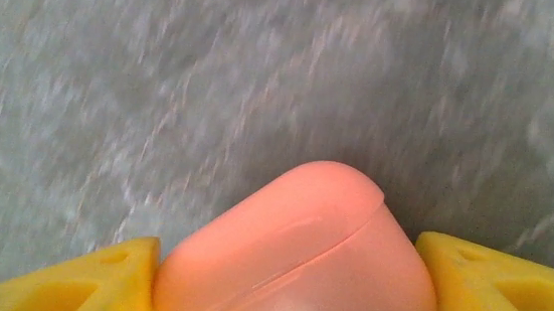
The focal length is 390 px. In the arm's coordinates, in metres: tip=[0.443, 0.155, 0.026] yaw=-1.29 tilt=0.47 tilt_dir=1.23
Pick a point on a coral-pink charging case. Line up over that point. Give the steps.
Coral-pink charging case: at (306, 268)
Spot straight below the gripper: (293, 256)
Error right in the image ≈ 0.009 m
Error up in the image ≈ 0.008 m, ignoring height (the point only appears below the landing spot because of the viewpoint)
Image right, in the arm's axes = (cos(yaw), sin(yaw)) = (cos(-1.29), sin(-1.29)) = (0.277, -0.961)
Image up, in the arm's axes = (-sin(yaw), cos(yaw)) = (0.961, 0.277)
Move = error right · image right + error up · image up = 0.009 · (0.277, -0.961) + 0.008 · (0.961, 0.277) = (0.010, -0.006) m
Goal = tip + move = (0.443, 0.155) + (0.010, -0.006) = (0.453, 0.149) m
Length of the move = √(0.010² + (-0.006)²) = 0.012 m
Already lined up (within 0.02 m)? 0.012 < 0.02, so yes
